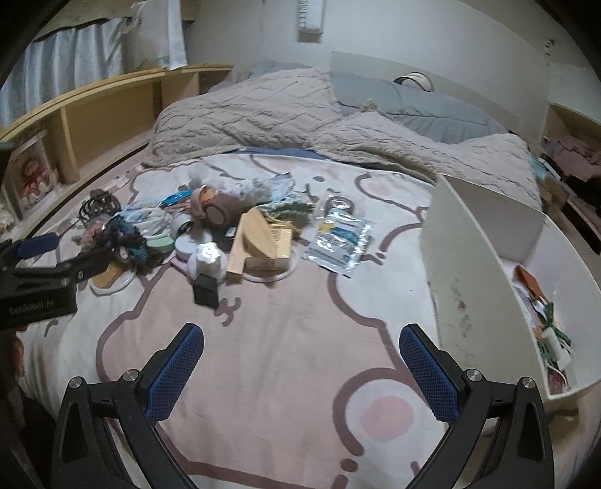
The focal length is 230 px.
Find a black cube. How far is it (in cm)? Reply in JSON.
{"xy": [206, 290], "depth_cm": 22.3}
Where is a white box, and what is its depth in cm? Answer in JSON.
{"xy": [481, 241], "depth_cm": 15.8}
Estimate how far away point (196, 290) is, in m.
0.225
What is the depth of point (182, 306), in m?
0.225
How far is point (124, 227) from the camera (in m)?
0.241
